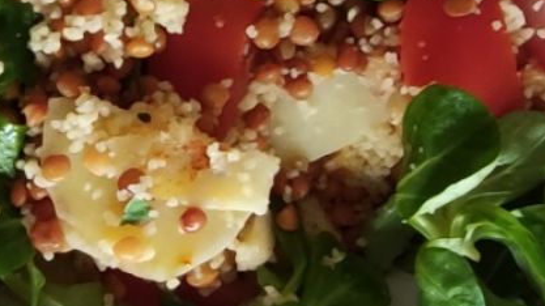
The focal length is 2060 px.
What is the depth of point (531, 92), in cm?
38.3
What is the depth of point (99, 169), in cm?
37.4
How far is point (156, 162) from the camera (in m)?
0.374
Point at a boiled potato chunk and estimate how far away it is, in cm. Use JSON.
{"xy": [158, 182], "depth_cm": 37.4}
